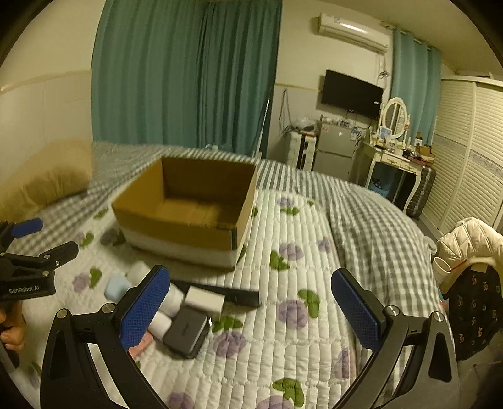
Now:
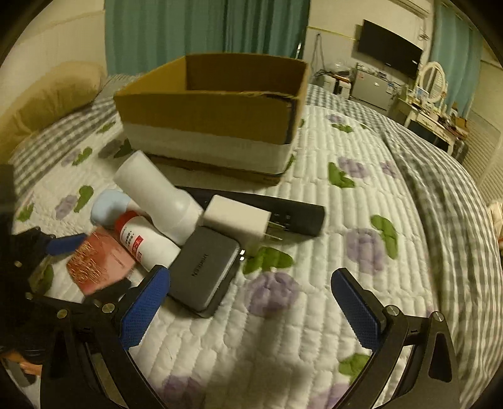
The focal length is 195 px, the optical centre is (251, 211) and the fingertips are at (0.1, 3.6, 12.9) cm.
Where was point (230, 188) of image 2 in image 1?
[201, 276]
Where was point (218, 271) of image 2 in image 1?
[196, 332]
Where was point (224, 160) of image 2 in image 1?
[194, 259]
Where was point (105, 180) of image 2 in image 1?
[109, 264]
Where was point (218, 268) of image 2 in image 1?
[195, 331]
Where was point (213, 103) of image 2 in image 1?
[183, 229]
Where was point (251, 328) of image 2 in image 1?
[218, 364]
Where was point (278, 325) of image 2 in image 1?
[233, 361]
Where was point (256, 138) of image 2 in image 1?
[213, 248]
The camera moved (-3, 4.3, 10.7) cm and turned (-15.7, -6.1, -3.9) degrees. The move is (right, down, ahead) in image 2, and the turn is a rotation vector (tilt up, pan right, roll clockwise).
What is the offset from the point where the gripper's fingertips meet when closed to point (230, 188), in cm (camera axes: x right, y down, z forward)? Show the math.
Match in image 1: (201, 276)
Lens distortion: too large to triangulate
Depth ≈ 21.9 cm
Right of the camera = (x - centre x) · depth / focal length = (230 - 251) · 21.9 / 195 = -2.4 cm
Down from the camera = (y - centre y) · depth / focal length = (188 - 211) · 21.9 / 195 = -2.6 cm
Offset = (right, down, depth) - fingertips = (-2.4, -2.6, 21.9) - (0.1, 3.6, 12.9) = (-2.5, -6.2, 9.0) cm
Is that point where the fingertips would close? no
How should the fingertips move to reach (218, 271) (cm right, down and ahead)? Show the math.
Match in image 1: (196, 332)
Lens distortion: too large to triangulate
Depth ≈ 13.4 cm
Right of the camera ≈ -2.3 cm
Down from the camera ≈ 4.3 cm
Offset = (right, down, depth) - fingertips = (-2.3, 4.3, 13.4) - (0.1, 3.6, 12.9) = (-2.4, 0.7, 0.5) cm
Is that point where the fingertips would close? maybe
